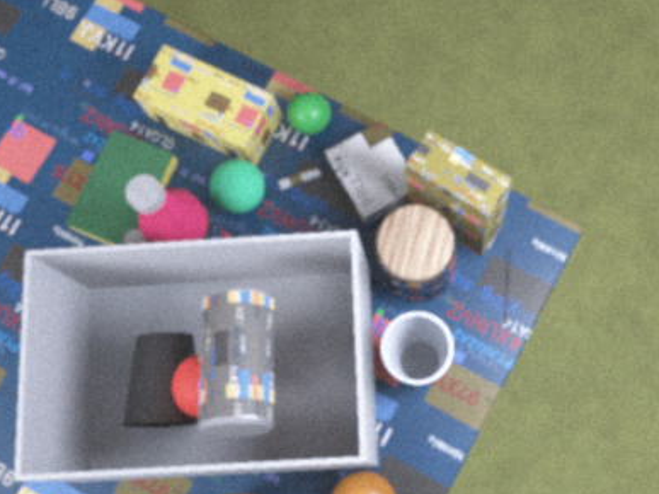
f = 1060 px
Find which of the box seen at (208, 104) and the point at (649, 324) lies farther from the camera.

the point at (649, 324)

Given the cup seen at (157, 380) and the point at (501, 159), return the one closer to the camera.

the cup seen at (157, 380)

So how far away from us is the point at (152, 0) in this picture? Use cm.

194 cm

